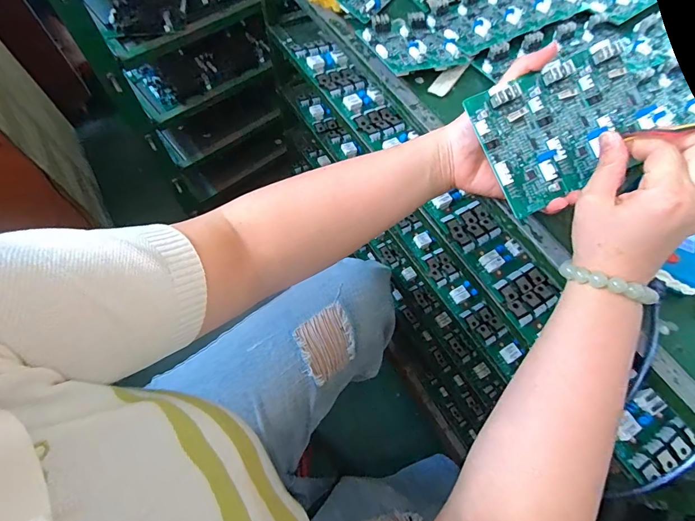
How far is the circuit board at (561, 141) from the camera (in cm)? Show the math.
Edges: (489, 162), (640, 93)
Actual size ~ 13.5 cm
Size in the image = sqrt((640 - 489)**2 + (162 - 93)**2) = 166 px
Focal length ~ 380 px
Depth = focal length * actual size / size in the image = 380 * 13.5 / 166 = 30.9 cm
